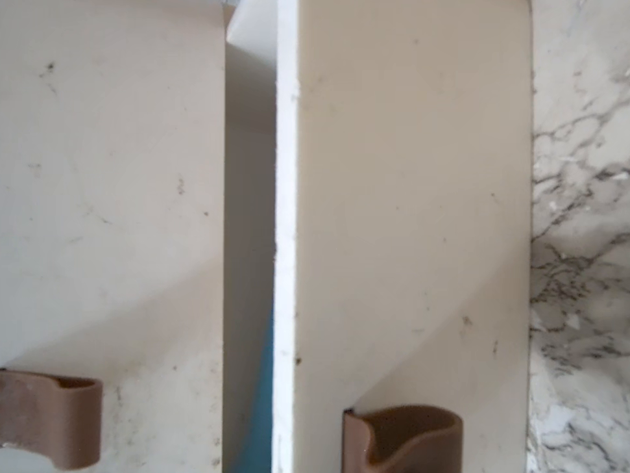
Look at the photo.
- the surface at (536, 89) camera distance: 12.8 cm.
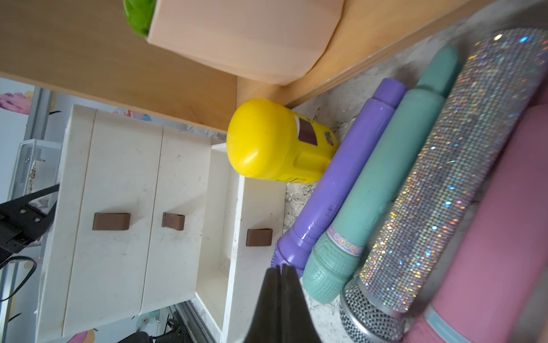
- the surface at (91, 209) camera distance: 24.0 cm.
